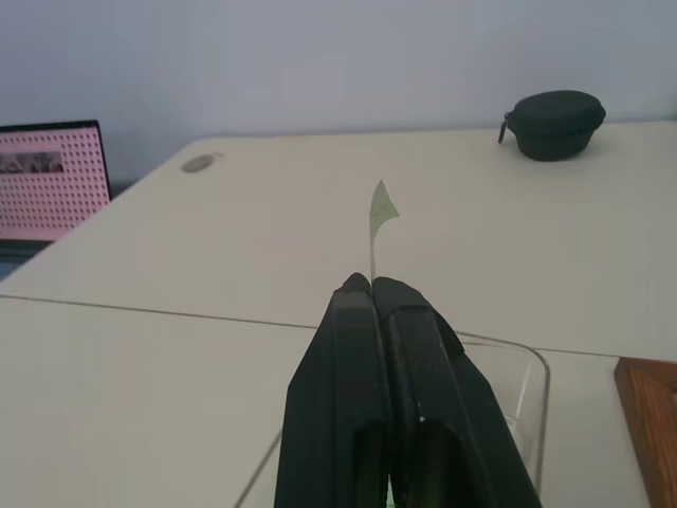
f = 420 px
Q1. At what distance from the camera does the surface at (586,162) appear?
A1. 42.4 centimetres

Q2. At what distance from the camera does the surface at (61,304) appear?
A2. 34.6 centimetres

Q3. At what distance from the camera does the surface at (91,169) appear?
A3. 63.8 centimetres

